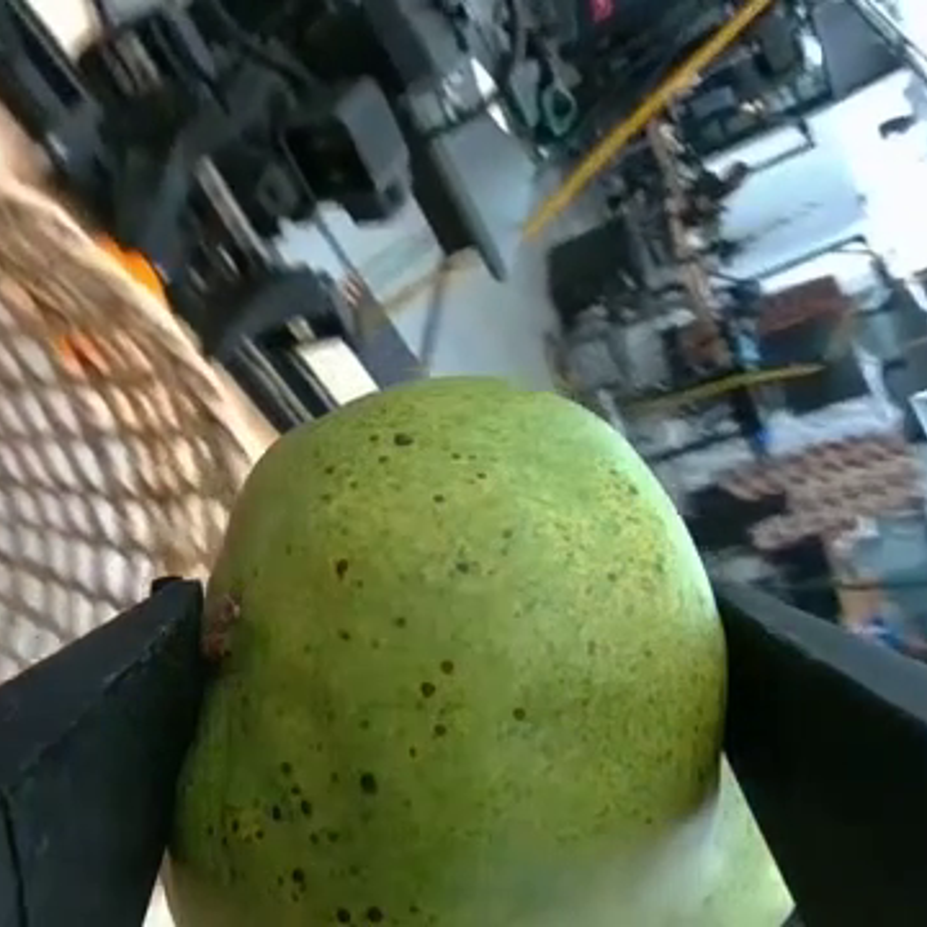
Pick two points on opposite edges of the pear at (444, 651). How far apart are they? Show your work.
Actual span: about 5.7 cm
Endpoints: (207, 651), (724, 651)
Span in the image = 724 - 207 = 517 px
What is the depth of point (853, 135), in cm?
463.1
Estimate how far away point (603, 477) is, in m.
0.092
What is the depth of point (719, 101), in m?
5.075
